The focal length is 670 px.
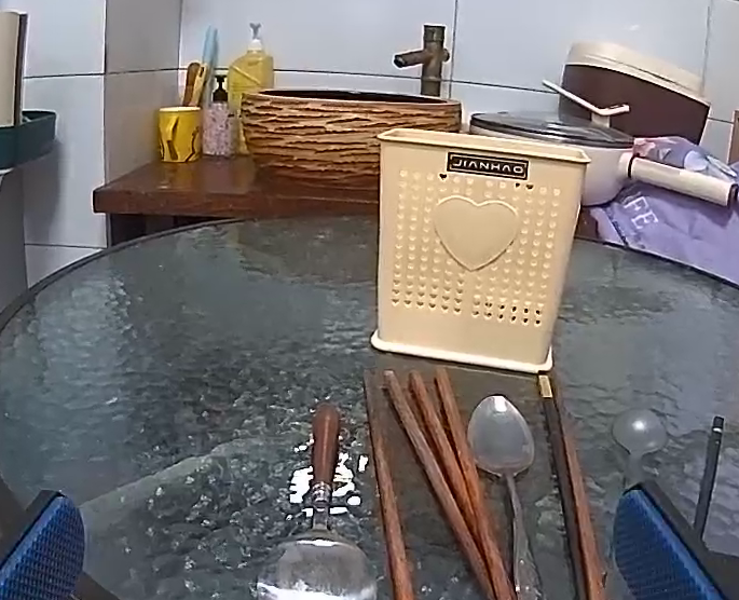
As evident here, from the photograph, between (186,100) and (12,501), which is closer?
(12,501)

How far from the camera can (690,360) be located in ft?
1.666

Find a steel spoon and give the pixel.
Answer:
(507, 464)

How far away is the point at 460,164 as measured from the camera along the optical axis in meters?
0.427

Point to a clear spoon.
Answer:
(638,432)

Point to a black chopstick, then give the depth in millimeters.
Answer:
[710,464], 360 millimeters

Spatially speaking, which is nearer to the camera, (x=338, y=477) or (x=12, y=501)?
(x=12, y=501)

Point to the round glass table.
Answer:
(159,353)

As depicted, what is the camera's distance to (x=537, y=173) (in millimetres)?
417

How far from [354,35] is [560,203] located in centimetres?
105.4

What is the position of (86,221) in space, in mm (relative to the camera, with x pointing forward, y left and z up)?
(1061, 485, 135)

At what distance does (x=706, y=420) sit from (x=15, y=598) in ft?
1.452

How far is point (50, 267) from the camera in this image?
108.8 cm

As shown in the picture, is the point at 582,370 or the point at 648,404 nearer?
the point at 648,404

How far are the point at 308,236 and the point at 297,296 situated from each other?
0.200 metres

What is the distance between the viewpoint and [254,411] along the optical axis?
398 millimetres

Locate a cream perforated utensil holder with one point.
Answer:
(477,254)

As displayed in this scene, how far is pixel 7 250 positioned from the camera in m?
1.001

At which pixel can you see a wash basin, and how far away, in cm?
(352, 125), 97.6 cm

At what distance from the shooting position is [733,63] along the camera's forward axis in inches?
52.03

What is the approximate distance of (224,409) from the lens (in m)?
0.395

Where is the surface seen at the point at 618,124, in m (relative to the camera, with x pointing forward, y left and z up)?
(1.133, -0.461, 0.323)

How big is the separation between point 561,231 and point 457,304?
89mm
